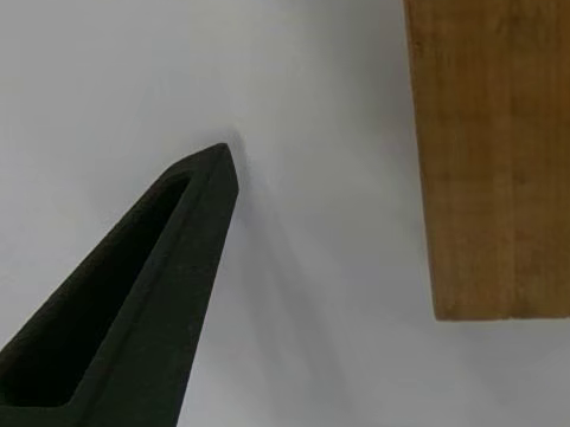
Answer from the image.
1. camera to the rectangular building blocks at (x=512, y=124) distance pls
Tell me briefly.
The depth is 14.1cm.
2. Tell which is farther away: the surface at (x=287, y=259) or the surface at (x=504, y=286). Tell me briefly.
It's the surface at (x=287, y=259).
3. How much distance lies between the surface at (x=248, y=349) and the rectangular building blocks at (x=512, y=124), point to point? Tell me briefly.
~11.1cm
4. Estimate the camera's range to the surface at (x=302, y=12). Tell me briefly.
Roughly 17.1cm.
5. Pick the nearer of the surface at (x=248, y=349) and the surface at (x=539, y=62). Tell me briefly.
That's the surface at (x=539, y=62).
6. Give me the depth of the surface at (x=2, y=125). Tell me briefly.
Around 20.1cm.
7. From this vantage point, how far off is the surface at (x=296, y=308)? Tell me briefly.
Estimated at 21.2cm.
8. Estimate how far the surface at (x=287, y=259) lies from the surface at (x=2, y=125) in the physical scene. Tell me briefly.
Best guess: 7.4cm.
